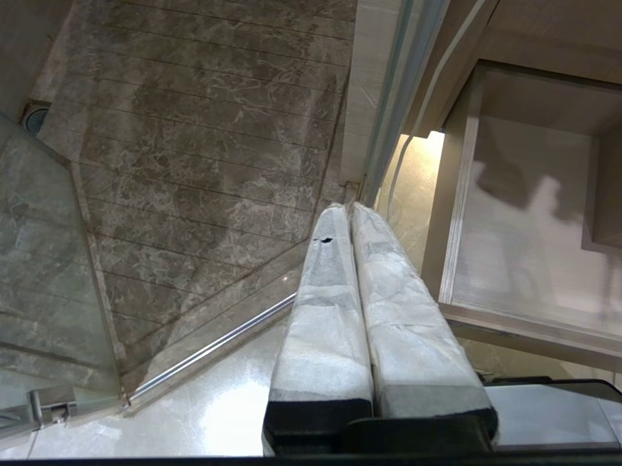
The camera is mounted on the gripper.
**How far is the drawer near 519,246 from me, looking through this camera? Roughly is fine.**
Depth: 0.64 m.

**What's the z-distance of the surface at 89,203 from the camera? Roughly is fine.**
The surface at 89,203 sits about 0.85 m away.

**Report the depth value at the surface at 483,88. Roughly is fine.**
Looks like 0.56 m.

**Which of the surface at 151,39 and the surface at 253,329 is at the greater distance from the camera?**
That would be the surface at 151,39.

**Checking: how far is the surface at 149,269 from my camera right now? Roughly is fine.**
About 0.81 m from the camera.

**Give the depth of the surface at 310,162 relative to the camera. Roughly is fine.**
Roughly 0.89 m.

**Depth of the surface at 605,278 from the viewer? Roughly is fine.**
It's 0.64 m away.

